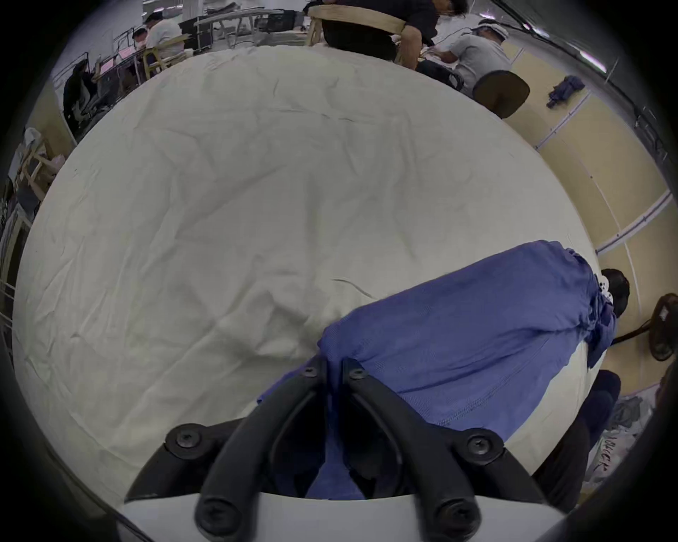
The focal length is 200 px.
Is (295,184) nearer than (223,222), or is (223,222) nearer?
(223,222)

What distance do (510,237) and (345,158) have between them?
0.658 ft

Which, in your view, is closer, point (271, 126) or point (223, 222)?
point (223, 222)

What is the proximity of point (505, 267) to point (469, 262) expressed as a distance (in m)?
0.07

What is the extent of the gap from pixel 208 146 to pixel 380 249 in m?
0.17

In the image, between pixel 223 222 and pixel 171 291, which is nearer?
pixel 171 291

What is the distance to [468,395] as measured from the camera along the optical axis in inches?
5.52

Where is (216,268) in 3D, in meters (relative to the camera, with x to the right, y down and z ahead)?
(-0.070, -0.002, 0.102)

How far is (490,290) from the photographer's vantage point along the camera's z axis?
0.518ft

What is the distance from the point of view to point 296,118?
165 mm

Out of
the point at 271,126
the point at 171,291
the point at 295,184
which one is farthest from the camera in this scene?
the point at 271,126

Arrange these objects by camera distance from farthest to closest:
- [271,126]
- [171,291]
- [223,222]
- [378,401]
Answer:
1. [271,126]
2. [223,222]
3. [171,291]
4. [378,401]

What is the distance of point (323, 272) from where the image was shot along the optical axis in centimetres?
11.4

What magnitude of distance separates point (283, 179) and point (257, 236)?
0.164 feet

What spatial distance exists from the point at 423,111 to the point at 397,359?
0.36 metres

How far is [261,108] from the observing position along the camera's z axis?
0.17 m

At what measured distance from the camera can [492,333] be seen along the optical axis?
0.15 m

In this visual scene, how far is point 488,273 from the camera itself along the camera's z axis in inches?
6.31

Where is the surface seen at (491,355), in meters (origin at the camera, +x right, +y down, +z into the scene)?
(0.152, 0.084, 0.153)

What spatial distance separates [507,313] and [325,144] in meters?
0.24

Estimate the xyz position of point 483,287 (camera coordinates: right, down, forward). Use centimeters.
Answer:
(13.6, 1.5, 15.7)

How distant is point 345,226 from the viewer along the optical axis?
12.8 centimetres

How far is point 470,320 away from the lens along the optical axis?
0.15m
